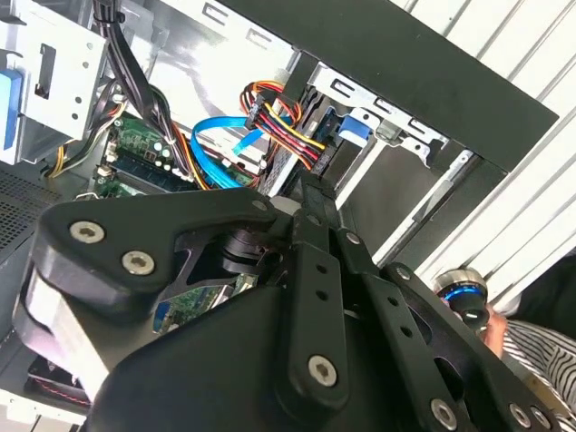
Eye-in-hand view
[request] how much farther is point [132, 189] compared to point [151, 237]
In centimetres, please. Tell me briefly.
[reply] About 30.3cm further away.
[request] Which is closest to the camera between point [408, 230] and the blue-lit button @ [462, 290]? Answer in a sentence.
[reply] That would be point [408, 230].
[request] Could you figure out which of point [375, 192] and point [466, 320] is farther away? Answer in a sentence.
[reply] It's point [466, 320].
[request] Estimate depth: point [515, 138]. In centimetres, please. Tell me briefly.
[reply] About 18.5cm from the camera.
[request] I'd like to know the distance between point [151, 237] and the blue-lit button @ [462, 290]. In centimetres, please. Tell me briefly.
[reply] Straight line: 44.8cm.
[request] Estimate depth: point [375, 407]. In centimetres, please. Tell me briefly.
[reply] Approximately 6.9cm.
